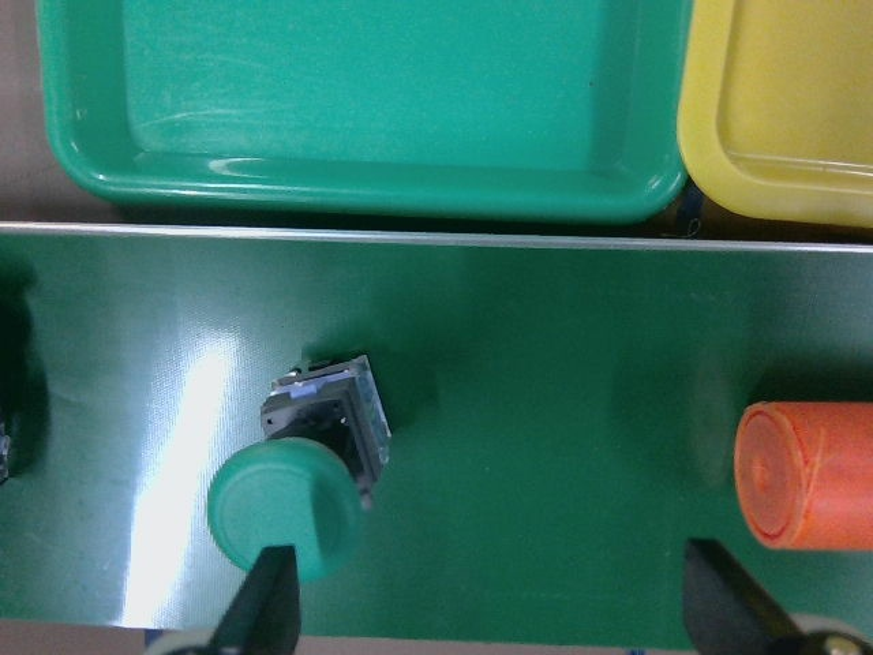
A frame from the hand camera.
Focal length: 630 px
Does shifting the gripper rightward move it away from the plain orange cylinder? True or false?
false
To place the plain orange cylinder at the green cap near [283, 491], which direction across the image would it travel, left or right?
left
